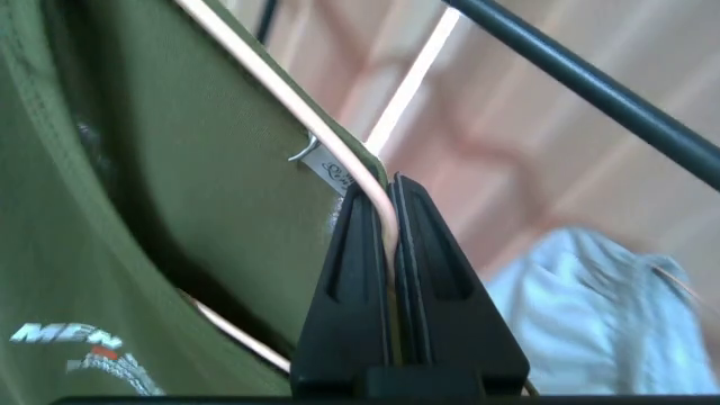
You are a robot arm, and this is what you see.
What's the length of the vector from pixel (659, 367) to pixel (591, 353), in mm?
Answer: about 60 millimeters
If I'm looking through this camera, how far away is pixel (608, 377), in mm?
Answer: about 342 millimeters
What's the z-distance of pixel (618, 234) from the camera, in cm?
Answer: about 44.6 centimeters
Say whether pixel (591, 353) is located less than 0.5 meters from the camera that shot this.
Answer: yes
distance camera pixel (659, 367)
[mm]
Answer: about 310 millimeters
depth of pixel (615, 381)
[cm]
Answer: about 33.3 centimeters
